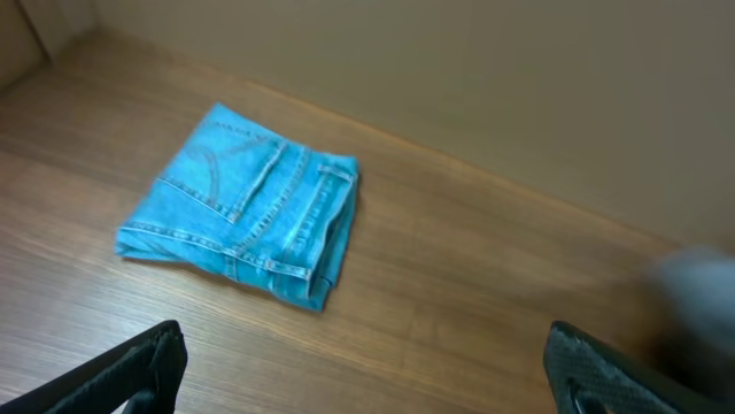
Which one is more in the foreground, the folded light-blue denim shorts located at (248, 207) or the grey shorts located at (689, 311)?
folded light-blue denim shorts

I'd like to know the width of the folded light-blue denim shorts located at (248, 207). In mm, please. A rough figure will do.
245

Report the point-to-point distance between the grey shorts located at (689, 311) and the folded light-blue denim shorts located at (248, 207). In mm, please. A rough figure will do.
696

